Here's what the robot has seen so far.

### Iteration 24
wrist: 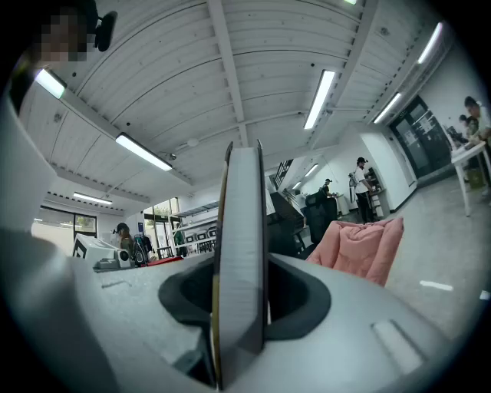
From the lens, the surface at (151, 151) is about 1.5m away.
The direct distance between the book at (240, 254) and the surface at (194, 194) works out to 5.4m.

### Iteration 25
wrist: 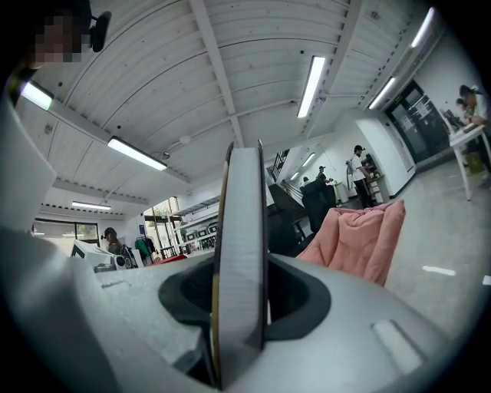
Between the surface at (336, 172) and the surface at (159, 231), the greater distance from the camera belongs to the surface at (159, 231).
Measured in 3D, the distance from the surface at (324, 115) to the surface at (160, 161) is 4.3m.
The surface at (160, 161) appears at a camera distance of 1.8m.
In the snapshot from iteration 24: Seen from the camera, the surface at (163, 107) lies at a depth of 1.3m.

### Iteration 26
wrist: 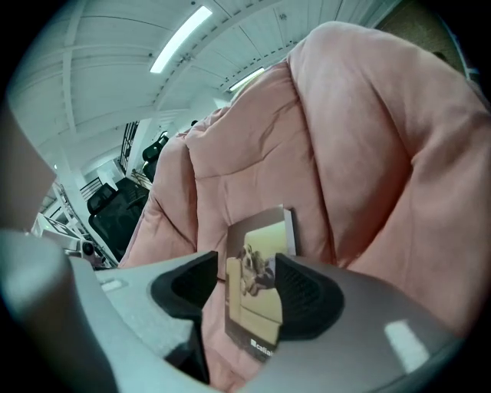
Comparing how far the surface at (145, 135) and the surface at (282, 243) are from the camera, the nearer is the surface at (282, 243).
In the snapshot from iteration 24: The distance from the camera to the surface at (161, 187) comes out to 3.3m.
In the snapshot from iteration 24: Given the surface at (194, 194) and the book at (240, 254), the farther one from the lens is the surface at (194, 194).
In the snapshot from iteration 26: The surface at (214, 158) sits 0.3m from the camera.
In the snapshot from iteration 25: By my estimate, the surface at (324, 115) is 2.6m from the camera.
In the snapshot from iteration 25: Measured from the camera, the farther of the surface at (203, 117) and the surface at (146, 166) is the surface at (146, 166).
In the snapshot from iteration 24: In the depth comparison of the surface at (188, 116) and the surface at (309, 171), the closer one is the surface at (188, 116).
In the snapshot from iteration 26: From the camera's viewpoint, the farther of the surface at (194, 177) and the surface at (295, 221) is the surface at (194, 177).
